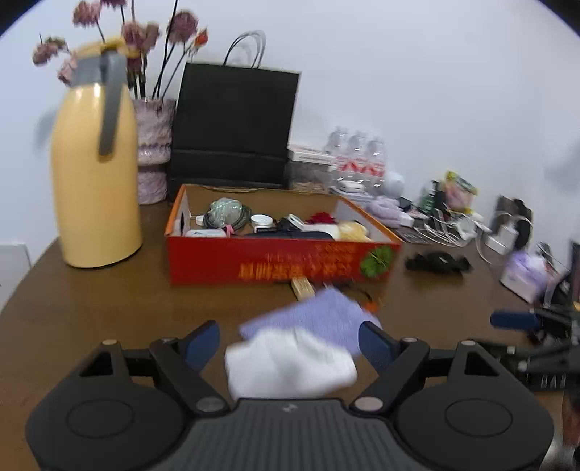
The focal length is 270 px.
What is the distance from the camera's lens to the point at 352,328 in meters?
0.290

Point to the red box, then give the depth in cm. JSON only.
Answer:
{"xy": [279, 261], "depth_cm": 33.0}

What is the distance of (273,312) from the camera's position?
0.295 m

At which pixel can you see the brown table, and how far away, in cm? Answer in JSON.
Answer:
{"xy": [91, 304], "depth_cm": 24.8}

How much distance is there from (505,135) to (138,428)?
1.357 metres

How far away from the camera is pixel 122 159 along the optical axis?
10.88 inches

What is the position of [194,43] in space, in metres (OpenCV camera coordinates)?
(-0.161, -0.362, 0.315)

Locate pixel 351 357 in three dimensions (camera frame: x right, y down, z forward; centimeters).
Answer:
(6.2, 9.8, 25.8)

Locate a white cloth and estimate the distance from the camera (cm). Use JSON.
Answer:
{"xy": [290, 366], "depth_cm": 22.5}

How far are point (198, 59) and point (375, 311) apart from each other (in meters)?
0.653

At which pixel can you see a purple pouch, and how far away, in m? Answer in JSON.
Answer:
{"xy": [319, 315], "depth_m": 0.301}

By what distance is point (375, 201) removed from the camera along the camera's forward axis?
2.115 feet

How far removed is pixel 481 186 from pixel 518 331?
32.30 inches

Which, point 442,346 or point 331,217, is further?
point 331,217

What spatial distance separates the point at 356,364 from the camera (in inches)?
9.90

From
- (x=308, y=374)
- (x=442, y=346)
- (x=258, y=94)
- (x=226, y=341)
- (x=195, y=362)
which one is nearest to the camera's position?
(x=195, y=362)

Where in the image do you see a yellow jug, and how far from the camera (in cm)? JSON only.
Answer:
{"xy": [96, 174], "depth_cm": 25.2}

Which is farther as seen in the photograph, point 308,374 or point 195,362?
point 308,374

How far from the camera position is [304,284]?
0.343m

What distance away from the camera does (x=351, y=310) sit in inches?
12.39

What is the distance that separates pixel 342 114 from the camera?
0.644m

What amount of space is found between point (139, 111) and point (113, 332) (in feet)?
1.427
